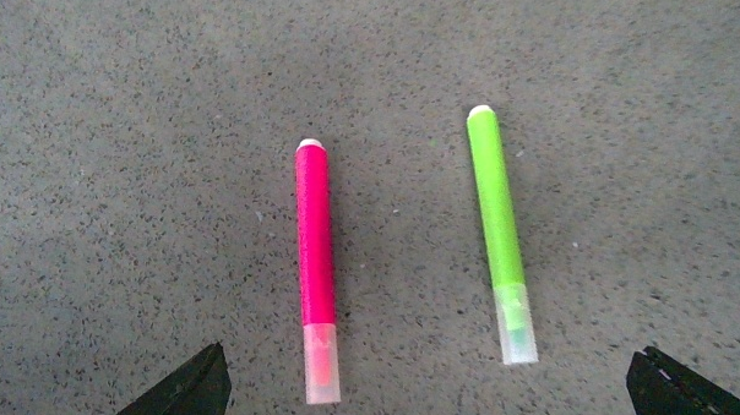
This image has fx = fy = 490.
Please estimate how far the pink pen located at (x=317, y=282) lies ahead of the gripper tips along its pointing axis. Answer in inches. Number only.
4.5

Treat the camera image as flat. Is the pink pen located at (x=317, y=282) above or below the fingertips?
above

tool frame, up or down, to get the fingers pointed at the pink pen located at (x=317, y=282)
down

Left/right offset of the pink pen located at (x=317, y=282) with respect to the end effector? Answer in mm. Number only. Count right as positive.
-37

